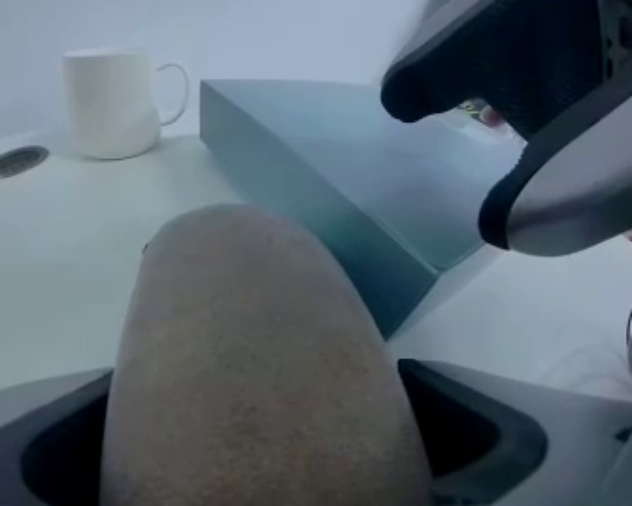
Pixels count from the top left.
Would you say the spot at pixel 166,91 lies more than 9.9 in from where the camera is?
Yes
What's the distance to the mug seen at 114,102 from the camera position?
187 mm
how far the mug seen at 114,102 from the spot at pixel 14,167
126 mm
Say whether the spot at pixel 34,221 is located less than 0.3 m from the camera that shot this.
Yes
